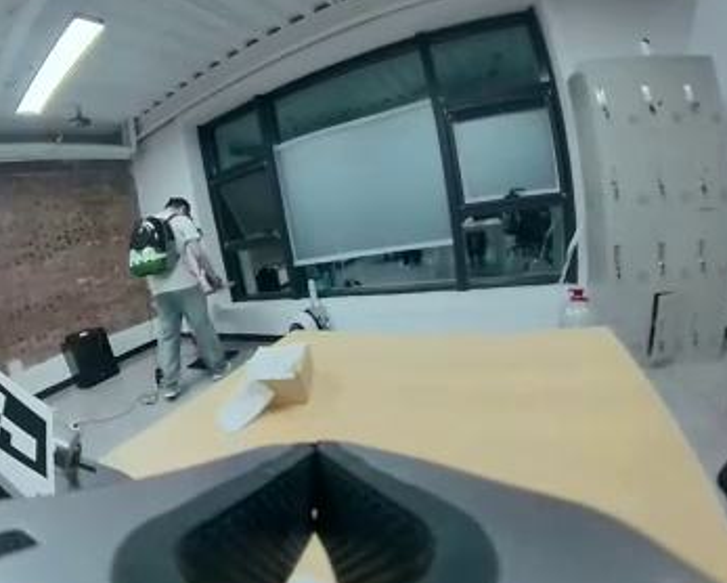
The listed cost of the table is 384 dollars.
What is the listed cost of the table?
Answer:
The listed cost of the table is 384 dollars.
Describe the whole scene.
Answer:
A light yellow-brown table fills much of the foreground, with a small box-like object with white flaps on it and a dark gripper at the bottom edge. Behind it, a person with a backpack stands near large dark-framed windows with pale blinds. There is a brick wall on the left and a set of grey lockers on the right.
Estimate the distance from the camera to the point at (208, 206). A rough figure will do. Use a full sentence.
Answer:
The camera sees the point at (208, 206) at a depth of 3.2 meters.
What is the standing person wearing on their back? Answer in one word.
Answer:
Backpack
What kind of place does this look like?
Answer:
It looks like an indoor room such as a workshop or office.
